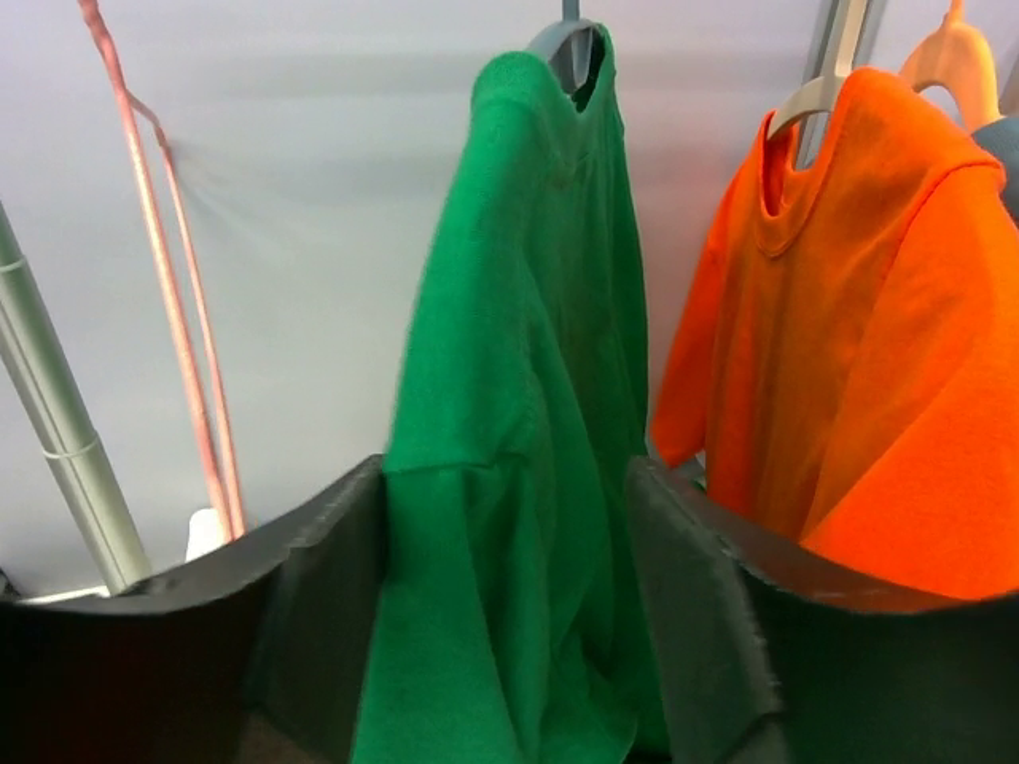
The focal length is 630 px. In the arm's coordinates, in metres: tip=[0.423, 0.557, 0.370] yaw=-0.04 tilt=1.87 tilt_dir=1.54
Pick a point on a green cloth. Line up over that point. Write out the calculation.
Green cloth: pixel (511, 648)
Where the gripper would land: (508, 469)
Offset right in the picture: about 0.002 m
Offset up in the picture: about -0.026 m
Picture right, in the arm's axes = (cos(yaw), sin(yaw)) = (cos(-0.04), sin(-0.04)) = (0.999, -0.040)
Picture up, in the arm's axes = (-sin(yaw), cos(yaw)) = (0.040, 0.999)
Move = offset right * picture right + offset up * picture up = 0.002 * (0.999, -0.040) + (-0.026) * (0.040, 0.999) = (0.001, -0.026) m
Goal = tip + move = (0.423, 0.557) + (0.001, -0.026) = (0.424, 0.531) m
Distance to move = sqrt(0.001^2 + (-0.026)^2) = 0.026 m
Already lined up (within 0.02 m)? 0.026 >= 0.02, so no
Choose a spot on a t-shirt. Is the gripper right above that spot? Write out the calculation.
T-shirt: pixel (844, 370)
Where the gripper would land: (508, 469)
Offset right in the picture: about 0.109 m
Offset up in the picture: about 0.057 m
Picture right, in the arm's axes = (cos(yaw), sin(yaw)) = (cos(-0.04), sin(-0.04)) = (0.999, -0.040)
Picture up, in the arm's axes = (-sin(yaw), cos(yaw)) = (0.040, 0.999)
Move = offset right * picture right + offset up * picture up = 0.109 * (0.999, -0.040) + 0.057 * (0.040, 0.999) = (0.111, 0.053) m
Goal = tip + move = (0.423, 0.557) + (0.111, 0.053) = (0.534, 0.610) m
Distance to move = sqrt(0.111^2 + 0.053^2) = 0.123 m
Lined up (within 0.02 m)? 0.123 >= 0.02, so no
